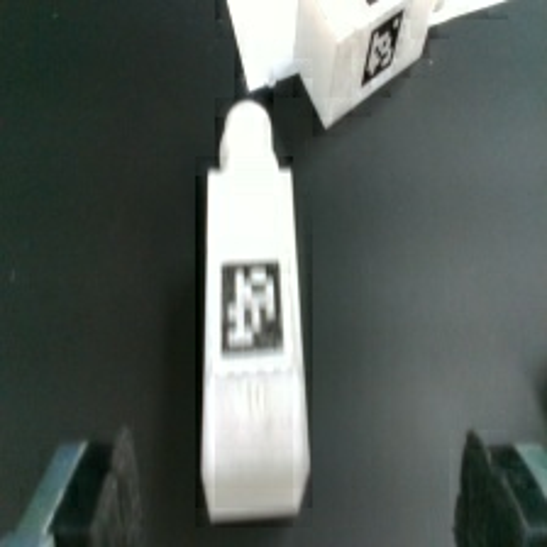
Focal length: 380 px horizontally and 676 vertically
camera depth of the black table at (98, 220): 16.5 cm
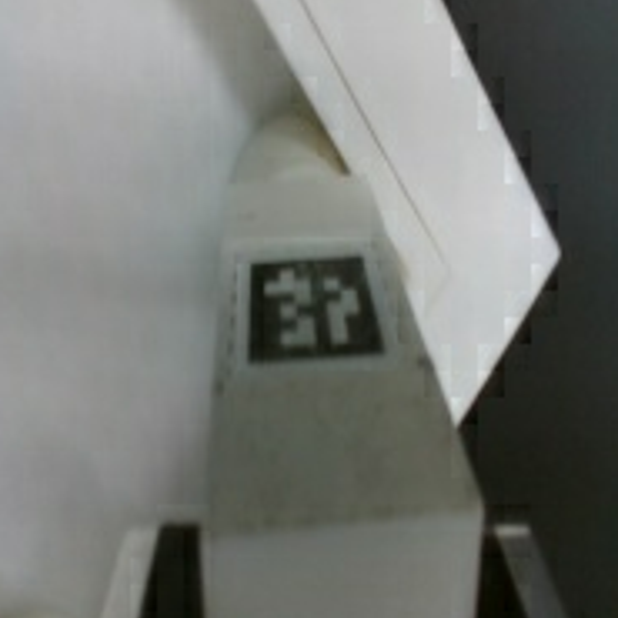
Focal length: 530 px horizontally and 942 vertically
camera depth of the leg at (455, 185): 12.3 cm
